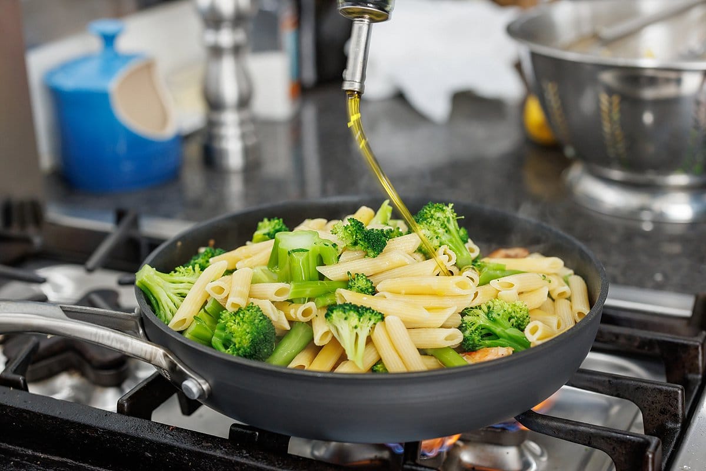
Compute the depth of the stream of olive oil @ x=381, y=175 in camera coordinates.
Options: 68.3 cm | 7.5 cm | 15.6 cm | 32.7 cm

68.3 cm

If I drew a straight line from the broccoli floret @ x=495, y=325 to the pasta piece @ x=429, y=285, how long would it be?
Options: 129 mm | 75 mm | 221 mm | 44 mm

44 mm

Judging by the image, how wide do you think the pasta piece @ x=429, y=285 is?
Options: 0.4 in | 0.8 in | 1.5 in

0.4 in

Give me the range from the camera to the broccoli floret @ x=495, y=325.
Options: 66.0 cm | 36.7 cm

66.0 cm

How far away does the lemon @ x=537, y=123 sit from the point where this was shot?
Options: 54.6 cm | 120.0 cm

120.0 cm

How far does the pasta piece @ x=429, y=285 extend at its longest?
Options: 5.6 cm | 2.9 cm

5.6 cm

